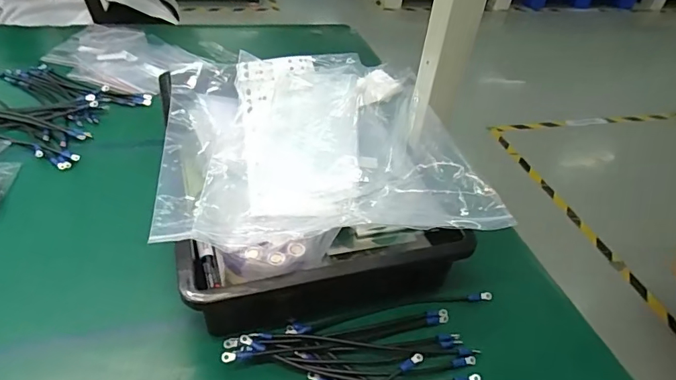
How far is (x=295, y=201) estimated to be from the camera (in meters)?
0.502

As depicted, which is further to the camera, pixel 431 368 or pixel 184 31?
pixel 184 31

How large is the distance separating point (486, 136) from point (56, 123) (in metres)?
2.033

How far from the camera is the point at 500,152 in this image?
2.251m

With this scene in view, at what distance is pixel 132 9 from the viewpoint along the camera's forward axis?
1.082 m

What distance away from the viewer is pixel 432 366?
457 millimetres

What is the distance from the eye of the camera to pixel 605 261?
5.498ft

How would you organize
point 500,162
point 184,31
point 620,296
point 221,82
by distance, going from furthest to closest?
point 500,162 → point 620,296 → point 184,31 → point 221,82

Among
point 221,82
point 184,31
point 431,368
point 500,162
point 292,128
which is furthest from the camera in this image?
point 500,162

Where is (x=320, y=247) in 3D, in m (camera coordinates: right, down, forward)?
(-0.017, 0.055, 0.463)

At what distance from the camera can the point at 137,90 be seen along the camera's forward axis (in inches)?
31.35

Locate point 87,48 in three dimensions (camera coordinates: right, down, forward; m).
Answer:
(-0.466, -0.263, 0.892)

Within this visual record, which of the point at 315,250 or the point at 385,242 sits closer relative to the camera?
the point at 315,250

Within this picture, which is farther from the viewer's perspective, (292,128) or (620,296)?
(620,296)

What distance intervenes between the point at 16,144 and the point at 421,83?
553 mm

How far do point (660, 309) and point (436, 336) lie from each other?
1.420 metres

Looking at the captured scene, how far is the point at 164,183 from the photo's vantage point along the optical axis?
1.663ft

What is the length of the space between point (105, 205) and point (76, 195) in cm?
3.8

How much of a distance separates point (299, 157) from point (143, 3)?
75.1cm

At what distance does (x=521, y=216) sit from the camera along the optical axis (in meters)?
2.035

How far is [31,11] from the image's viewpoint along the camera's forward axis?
1.012 m

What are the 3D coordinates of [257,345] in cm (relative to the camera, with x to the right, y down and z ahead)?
(-7.5, 14.4, 44.5)

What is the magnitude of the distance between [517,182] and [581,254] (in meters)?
0.432
